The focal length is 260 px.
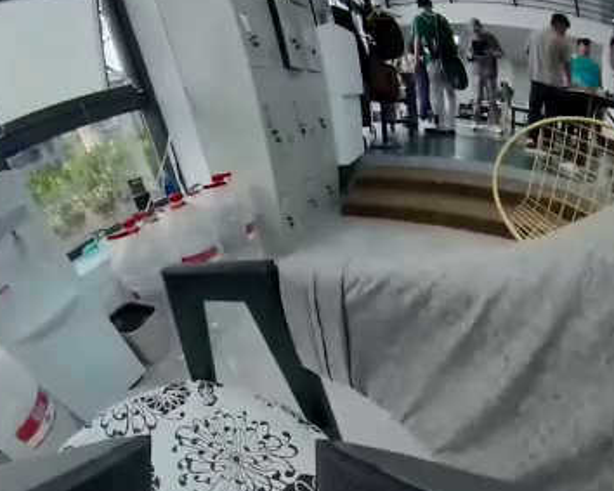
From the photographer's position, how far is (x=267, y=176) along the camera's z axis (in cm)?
128.4

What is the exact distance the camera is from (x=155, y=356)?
0.817 metres

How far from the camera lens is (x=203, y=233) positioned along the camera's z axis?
3.728 feet

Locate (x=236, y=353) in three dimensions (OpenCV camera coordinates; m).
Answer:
(-0.248, 0.391, 0.877)

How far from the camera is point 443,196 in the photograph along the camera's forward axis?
1787 mm

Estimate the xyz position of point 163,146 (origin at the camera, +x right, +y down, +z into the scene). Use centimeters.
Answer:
(-81.9, -64.0, 143.4)

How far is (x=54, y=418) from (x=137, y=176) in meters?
1.412

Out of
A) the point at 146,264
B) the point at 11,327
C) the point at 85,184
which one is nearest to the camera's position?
the point at 11,327

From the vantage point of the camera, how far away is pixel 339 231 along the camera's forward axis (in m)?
1.679

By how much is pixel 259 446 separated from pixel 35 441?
80.4cm

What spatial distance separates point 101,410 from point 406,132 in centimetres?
375.9

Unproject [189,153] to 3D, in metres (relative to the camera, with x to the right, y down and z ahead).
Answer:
(-0.634, -0.552, 1.405)

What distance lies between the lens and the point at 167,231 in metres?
0.995

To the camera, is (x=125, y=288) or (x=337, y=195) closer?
(x=125, y=288)

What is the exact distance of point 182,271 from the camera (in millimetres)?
213

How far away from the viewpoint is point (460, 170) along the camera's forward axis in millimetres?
1968

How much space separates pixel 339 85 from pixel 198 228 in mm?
1401

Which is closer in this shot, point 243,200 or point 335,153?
point 243,200

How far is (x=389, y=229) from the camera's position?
1645 millimetres

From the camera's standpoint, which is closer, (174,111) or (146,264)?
(146,264)

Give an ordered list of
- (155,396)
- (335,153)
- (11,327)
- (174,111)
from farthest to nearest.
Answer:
(335,153)
(174,111)
(11,327)
(155,396)

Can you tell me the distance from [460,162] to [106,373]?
264.5 cm

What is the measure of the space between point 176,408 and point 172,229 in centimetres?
92.7
